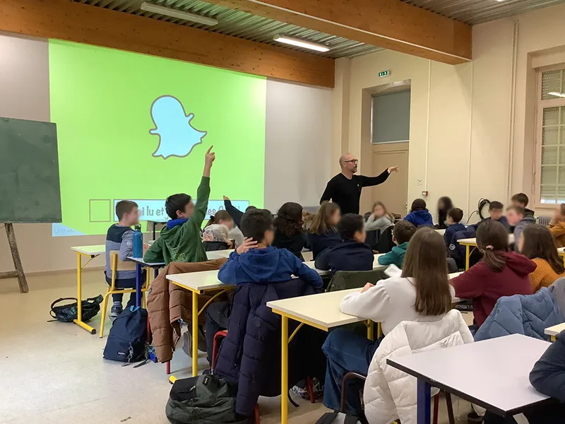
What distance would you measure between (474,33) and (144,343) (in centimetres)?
593

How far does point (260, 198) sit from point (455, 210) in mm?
3445

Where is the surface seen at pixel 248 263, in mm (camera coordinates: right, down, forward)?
(-167, 253, 2385)

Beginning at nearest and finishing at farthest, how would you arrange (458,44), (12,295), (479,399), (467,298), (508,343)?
(479,399) < (508,343) < (467,298) < (12,295) < (458,44)

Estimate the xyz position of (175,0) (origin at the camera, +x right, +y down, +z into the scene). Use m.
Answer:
(-1.33, -2.63, 6.08)

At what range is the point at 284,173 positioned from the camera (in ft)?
26.8

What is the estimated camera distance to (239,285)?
2441mm

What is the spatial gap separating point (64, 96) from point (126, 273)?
135 inches

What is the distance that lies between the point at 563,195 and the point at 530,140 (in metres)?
0.81

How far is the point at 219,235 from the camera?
433 cm

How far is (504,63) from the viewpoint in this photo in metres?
6.37

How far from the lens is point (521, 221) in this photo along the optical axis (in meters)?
2.90

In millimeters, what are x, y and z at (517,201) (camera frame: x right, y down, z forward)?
(1815, -85, 3779)

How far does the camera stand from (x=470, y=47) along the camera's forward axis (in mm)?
6699

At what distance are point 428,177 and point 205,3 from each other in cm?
396

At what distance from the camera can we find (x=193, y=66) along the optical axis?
714 cm

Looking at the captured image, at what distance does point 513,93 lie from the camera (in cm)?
627

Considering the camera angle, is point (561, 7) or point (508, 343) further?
point (561, 7)

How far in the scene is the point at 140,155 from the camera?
674 centimetres

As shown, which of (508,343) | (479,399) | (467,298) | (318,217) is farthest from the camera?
(318,217)

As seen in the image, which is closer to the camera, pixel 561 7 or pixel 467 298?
pixel 467 298

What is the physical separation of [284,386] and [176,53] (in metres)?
5.82

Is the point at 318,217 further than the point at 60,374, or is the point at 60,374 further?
the point at 318,217
